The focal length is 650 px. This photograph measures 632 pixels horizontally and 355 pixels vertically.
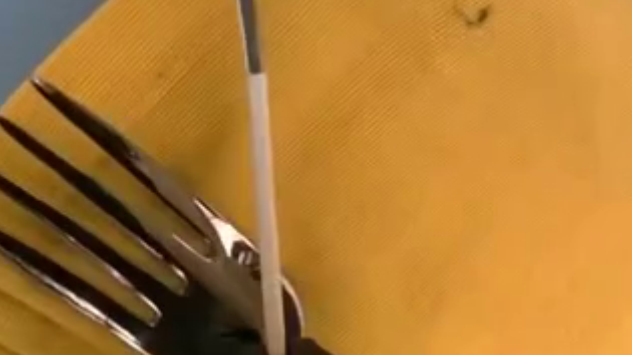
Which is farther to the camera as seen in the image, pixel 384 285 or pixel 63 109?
pixel 384 285

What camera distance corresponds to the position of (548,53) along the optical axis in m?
0.120

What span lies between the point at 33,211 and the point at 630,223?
10.9cm

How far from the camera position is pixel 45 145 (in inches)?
3.74

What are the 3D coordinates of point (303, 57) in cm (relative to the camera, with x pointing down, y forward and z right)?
(-1.9, 10.8, -0.2)

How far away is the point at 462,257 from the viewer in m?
0.122

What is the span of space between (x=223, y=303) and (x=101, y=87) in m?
0.039

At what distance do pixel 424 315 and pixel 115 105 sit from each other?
0.066 metres

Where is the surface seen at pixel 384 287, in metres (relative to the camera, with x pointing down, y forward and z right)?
(0.020, 0.118, 0.012)

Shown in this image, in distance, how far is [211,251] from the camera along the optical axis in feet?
0.335

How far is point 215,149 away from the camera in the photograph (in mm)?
105

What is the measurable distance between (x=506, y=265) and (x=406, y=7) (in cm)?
5.0

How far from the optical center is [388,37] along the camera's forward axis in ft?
0.366

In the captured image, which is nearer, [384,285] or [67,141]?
[67,141]

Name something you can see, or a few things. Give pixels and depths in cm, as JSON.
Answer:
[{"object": "metal fork", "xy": [197, 325], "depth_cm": 10.2}, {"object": "napkin", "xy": [526, 223], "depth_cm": 12.5}]

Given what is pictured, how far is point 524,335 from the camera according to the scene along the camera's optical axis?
0.129m

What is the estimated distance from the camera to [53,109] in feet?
0.312
